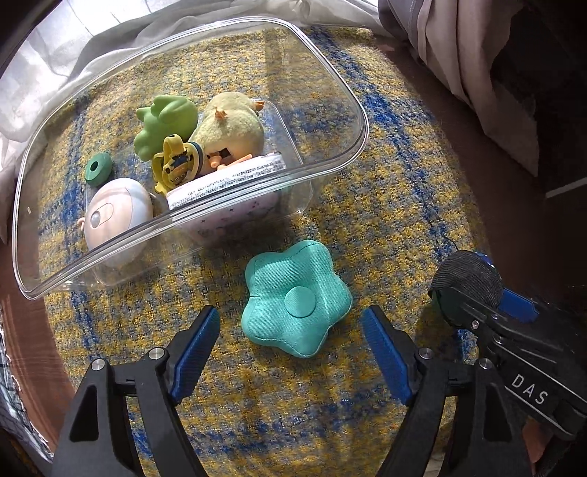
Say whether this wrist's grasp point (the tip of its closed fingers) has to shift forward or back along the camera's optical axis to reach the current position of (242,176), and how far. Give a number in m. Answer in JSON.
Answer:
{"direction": "back", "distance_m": 0.028}

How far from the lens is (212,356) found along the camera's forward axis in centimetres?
14.1

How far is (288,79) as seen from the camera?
0.171 meters

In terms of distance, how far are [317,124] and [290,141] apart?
0.030 metres

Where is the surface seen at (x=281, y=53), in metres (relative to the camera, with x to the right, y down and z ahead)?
(-0.012, -0.207, 0.175)

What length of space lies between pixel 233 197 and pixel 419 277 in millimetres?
150

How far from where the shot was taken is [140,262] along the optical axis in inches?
5.40

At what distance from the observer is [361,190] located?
163mm

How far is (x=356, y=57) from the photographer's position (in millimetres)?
183

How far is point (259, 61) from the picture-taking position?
0.172m

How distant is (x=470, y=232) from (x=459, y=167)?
0.070 m

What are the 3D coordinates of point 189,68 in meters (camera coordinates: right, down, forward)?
(-0.112, -0.193, 0.166)

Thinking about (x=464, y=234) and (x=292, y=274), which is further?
(x=464, y=234)

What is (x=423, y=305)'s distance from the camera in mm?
156

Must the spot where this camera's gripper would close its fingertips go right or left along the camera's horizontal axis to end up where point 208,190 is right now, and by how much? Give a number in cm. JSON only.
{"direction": "left", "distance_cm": 4.0}

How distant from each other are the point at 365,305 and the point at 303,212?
0.263ft

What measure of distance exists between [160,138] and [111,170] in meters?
0.094

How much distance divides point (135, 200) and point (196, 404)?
6.19 inches

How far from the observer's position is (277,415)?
137mm

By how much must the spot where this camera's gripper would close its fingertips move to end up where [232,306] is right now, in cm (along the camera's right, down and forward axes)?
(-4.2, 0.6, 1.7)

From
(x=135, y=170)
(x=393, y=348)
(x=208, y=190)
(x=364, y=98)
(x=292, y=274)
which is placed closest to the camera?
(x=393, y=348)

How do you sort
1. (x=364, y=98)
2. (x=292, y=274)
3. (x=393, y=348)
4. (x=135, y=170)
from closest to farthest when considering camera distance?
1. (x=393, y=348)
2. (x=292, y=274)
3. (x=135, y=170)
4. (x=364, y=98)

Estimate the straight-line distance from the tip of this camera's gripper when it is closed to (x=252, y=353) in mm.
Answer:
50

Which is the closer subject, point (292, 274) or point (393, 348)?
point (393, 348)

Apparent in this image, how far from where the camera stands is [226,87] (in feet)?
0.544

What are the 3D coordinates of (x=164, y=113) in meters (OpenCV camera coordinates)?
(-0.077, -0.081, 0.102)
